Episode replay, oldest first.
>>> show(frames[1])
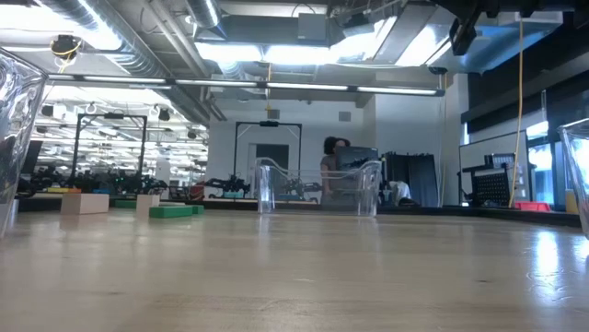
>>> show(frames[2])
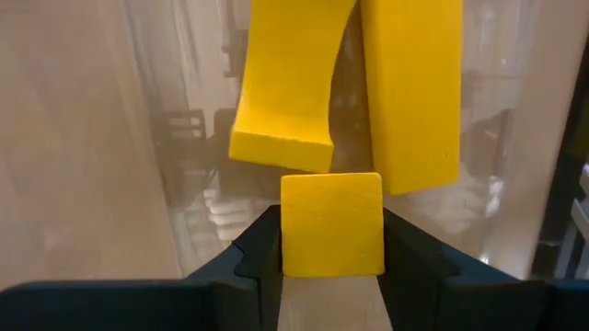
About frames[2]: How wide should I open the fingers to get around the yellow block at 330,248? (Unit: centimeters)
3.0 centimetres
